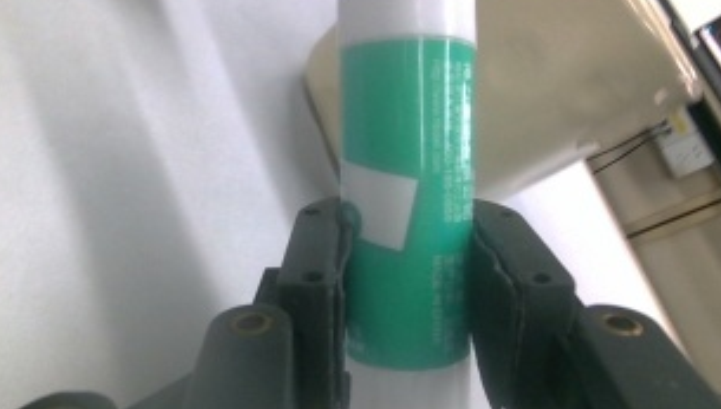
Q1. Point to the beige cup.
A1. [559, 69]

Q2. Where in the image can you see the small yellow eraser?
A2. Can't see any small yellow eraser.

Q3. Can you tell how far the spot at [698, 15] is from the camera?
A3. 2347 millimeters.

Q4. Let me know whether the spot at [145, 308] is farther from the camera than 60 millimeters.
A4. Yes.

